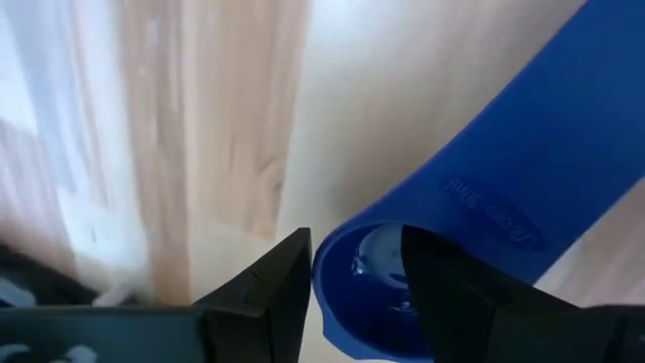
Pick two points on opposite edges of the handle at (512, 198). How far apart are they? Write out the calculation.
True span ~ 4.0 cm
Edge pixels: (456, 137), (562, 253)
Span in the image = sqrt((562 - 456)**2 + (253 - 137)**2) = 157 px
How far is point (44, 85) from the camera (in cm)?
14.1
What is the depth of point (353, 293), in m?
0.11
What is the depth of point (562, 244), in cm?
8.0
